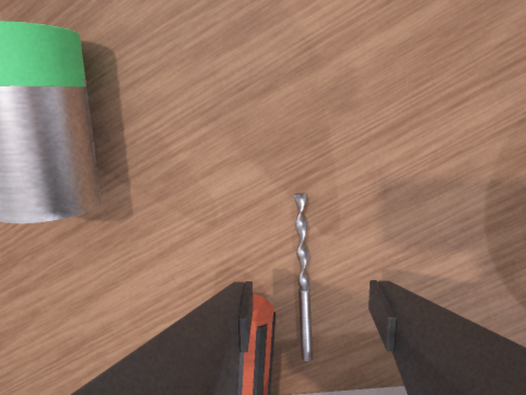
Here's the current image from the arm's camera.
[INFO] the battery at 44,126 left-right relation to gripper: Left.
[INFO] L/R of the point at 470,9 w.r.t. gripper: Right.
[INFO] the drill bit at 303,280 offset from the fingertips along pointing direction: 23 mm.
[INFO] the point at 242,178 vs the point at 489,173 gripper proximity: The point at 242,178.
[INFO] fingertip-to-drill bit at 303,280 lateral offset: Left 1 mm.
